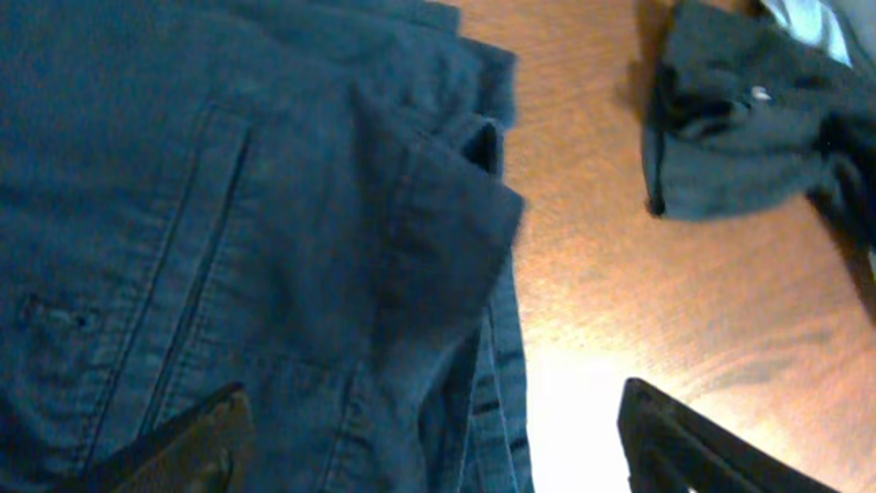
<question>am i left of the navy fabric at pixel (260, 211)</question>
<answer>no</answer>
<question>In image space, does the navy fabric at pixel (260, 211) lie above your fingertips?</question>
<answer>yes</answer>
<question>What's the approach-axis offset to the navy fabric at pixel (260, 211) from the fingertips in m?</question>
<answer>0.101 m</answer>
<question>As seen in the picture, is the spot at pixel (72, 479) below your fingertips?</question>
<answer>yes</answer>
